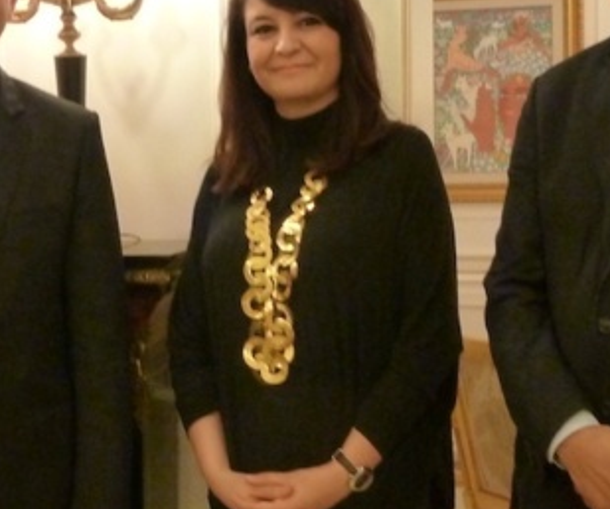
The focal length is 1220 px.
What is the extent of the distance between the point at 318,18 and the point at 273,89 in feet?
0.39

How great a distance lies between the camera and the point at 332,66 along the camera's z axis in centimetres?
174

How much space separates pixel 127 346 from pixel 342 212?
0.37 m

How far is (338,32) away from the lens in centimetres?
175

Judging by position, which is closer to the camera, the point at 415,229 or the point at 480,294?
the point at 415,229

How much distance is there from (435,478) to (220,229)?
1.58ft

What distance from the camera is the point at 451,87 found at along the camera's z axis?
5.18 metres

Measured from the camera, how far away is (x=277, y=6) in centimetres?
172

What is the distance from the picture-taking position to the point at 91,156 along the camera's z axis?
178 cm

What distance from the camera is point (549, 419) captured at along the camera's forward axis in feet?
4.95

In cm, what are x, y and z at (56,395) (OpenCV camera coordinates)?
(-35, 20, 173)

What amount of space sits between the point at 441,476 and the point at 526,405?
11.2 inches

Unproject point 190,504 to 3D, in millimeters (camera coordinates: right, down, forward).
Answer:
(-219, 478, 2327)

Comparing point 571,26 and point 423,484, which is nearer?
point 423,484

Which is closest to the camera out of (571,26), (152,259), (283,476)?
(283,476)

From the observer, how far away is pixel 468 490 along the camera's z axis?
11.3 feet

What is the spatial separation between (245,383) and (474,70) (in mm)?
3671

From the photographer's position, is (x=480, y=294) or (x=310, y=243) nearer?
(x=310, y=243)

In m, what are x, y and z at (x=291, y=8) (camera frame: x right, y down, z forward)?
(-0.02, -0.35, 1.72)

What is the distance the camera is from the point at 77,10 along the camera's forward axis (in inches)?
93.5

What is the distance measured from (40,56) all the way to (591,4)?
320cm

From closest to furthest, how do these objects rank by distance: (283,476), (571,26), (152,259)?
(283,476), (152,259), (571,26)

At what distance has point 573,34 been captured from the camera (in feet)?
16.5
